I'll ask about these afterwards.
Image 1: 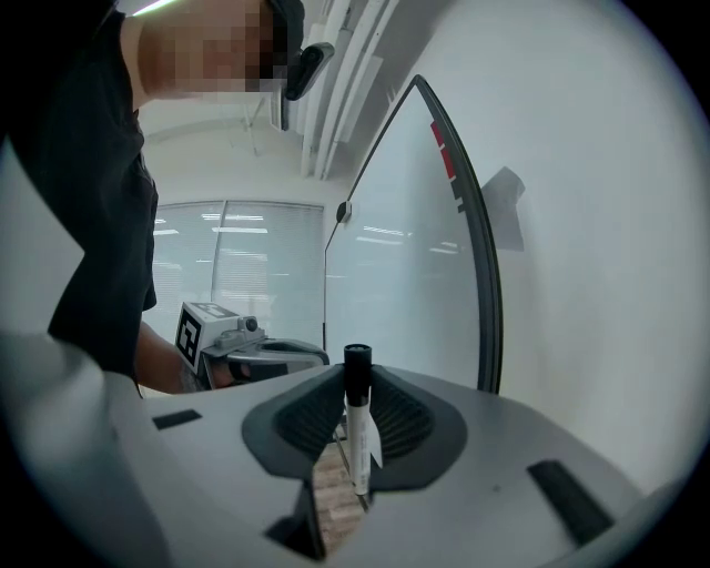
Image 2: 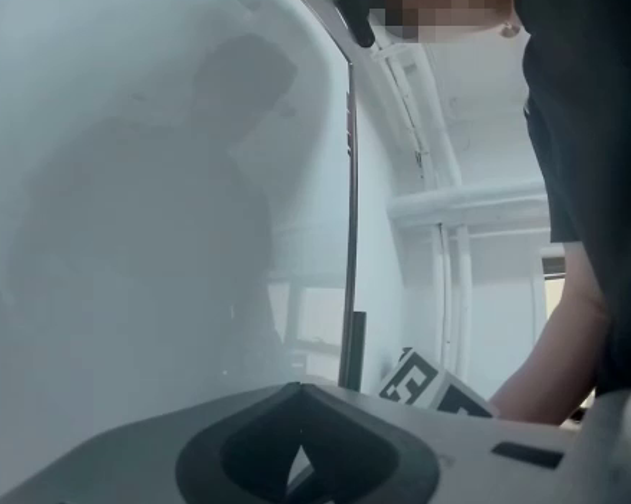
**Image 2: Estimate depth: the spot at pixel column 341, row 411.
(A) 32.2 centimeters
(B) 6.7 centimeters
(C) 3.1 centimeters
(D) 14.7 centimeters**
B

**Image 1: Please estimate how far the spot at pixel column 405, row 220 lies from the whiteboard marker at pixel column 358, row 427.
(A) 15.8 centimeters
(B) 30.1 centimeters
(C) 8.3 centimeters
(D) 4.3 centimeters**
B

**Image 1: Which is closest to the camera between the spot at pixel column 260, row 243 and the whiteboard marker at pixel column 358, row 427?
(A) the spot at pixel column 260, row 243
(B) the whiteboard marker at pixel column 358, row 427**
B

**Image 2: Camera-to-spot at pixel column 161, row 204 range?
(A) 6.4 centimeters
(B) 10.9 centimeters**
B

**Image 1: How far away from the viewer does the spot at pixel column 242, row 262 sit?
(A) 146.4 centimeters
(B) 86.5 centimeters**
A

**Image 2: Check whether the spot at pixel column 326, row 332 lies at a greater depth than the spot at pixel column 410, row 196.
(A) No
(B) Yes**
A

